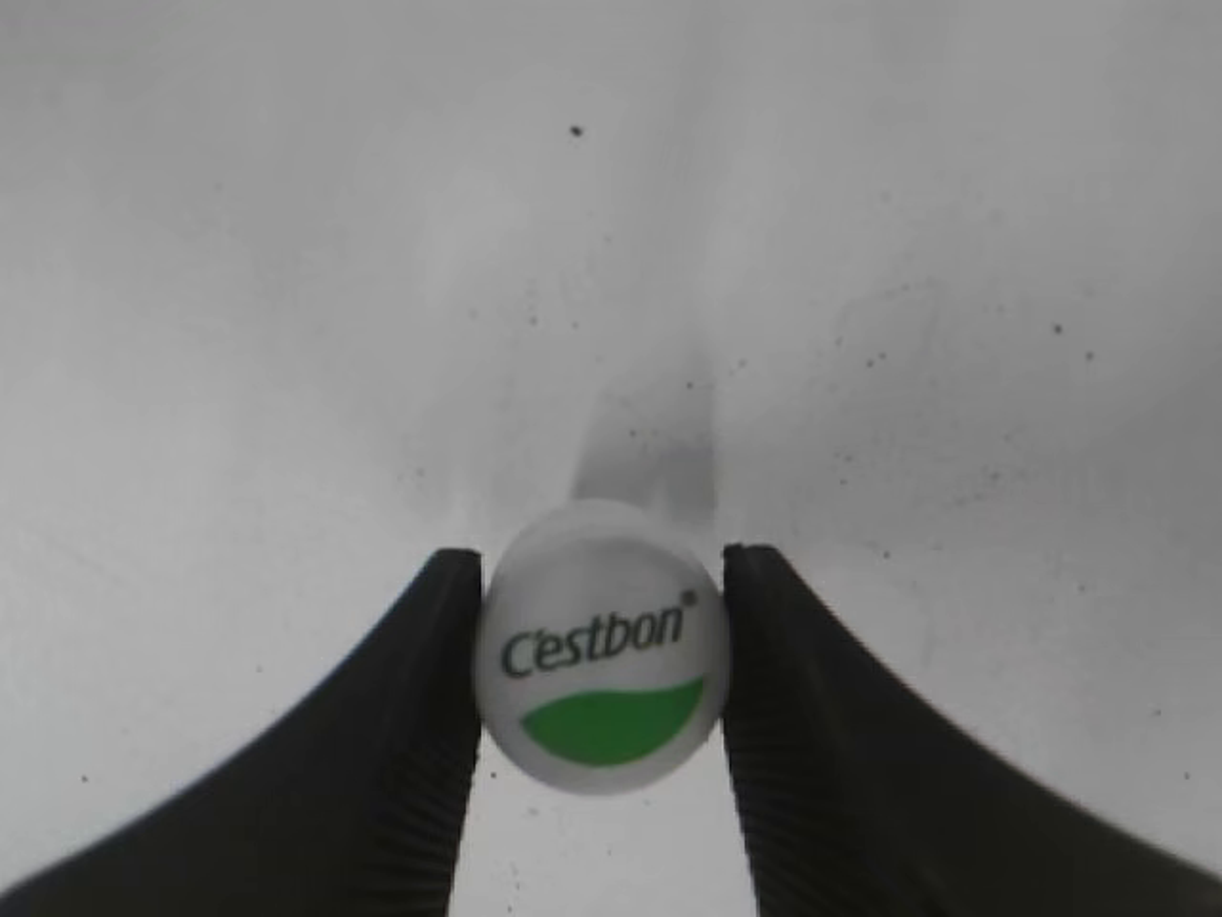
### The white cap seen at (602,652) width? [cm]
2.8 centimetres.

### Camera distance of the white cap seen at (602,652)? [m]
0.104 metres.

